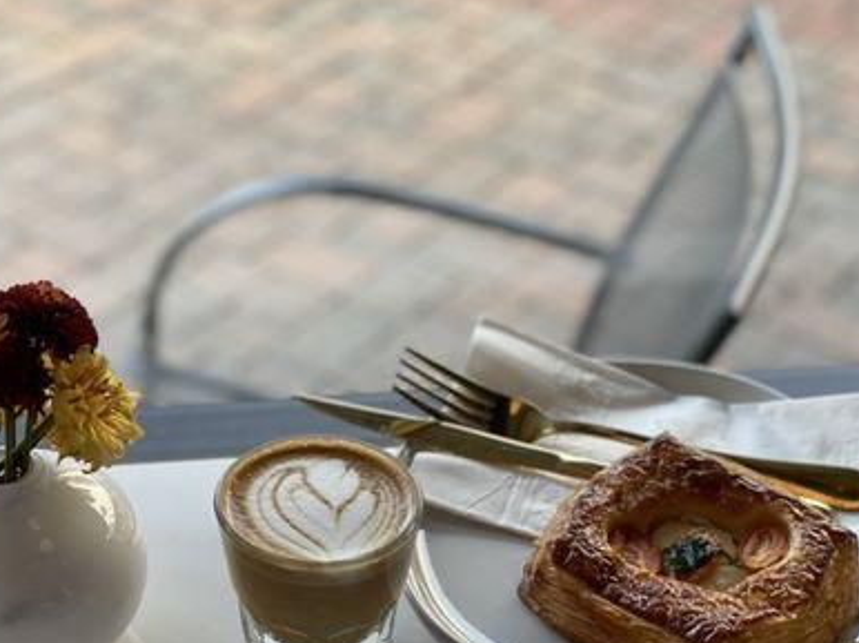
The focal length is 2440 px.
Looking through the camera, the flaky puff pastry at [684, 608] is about 33 inches away.
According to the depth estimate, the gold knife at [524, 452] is 36 inches from the camera.
